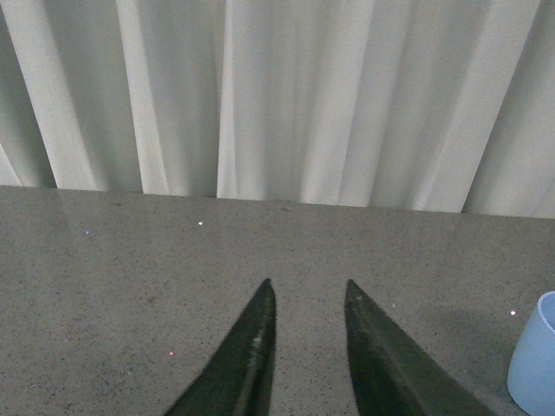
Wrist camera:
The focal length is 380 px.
From the camera's point of view, which is nearer: the surface at (75, 141) or the surface at (392, 53)? Reply in plain English.
Checking the surface at (75, 141) against the surface at (392, 53), the one with less depth is the surface at (392, 53).

I'm wondering how far the surface at (498, 147) is from the surface at (115, 112). I need it in cm. Reply in plain English.
Straight-line distance, the surface at (115, 112) to the surface at (498, 147): 62.8 centimetres.

Is it the surface at (115, 112) or the surface at (506, 340) that's closer to the camera? Reply in plain English.
Weighing the surface at (115, 112) against the surface at (506, 340) for camera distance, the nearer is the surface at (506, 340).

camera to the surface at (134, 313) distance pls
I need it in cm. Reply in plain English.
Relative to the camera, the surface at (134, 313) sits at a depth of 43.2 centimetres.

Is the surface at (217, 101) out past 30 centimetres from the camera? Answer yes or no.
Yes

